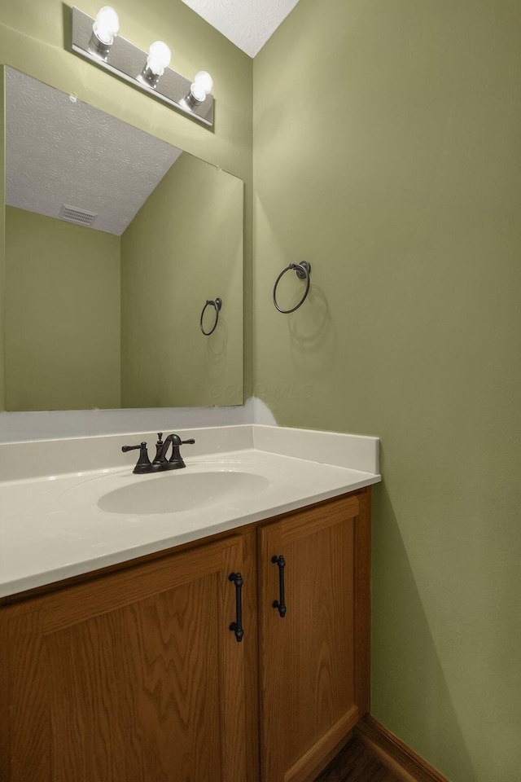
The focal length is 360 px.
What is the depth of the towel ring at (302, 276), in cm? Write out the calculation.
Edges: (291, 262), (291, 314)
Actual size: about 18.4 cm
Size in the image = 314 - 262 = 52 px
Distance = focal length * actual size / size in the image = 360 * 18.4 / 52 = 127.4 cm
